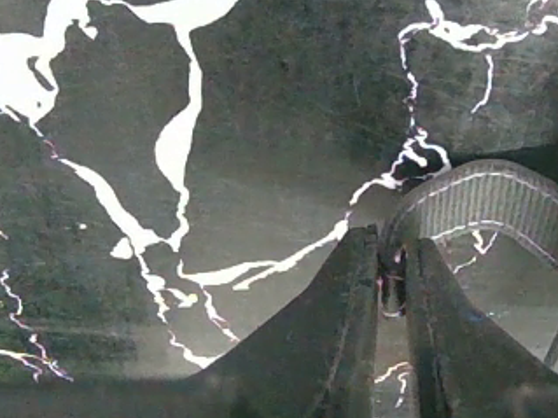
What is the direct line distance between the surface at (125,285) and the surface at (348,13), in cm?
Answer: 9.4 centimetres
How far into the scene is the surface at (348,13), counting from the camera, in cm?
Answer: 11.9 centimetres
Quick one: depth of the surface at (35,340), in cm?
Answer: 20.8 centimetres
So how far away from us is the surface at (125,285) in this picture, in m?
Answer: 0.186 metres
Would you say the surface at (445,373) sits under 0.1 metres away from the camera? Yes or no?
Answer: Yes
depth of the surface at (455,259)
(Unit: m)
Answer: 0.169 metres
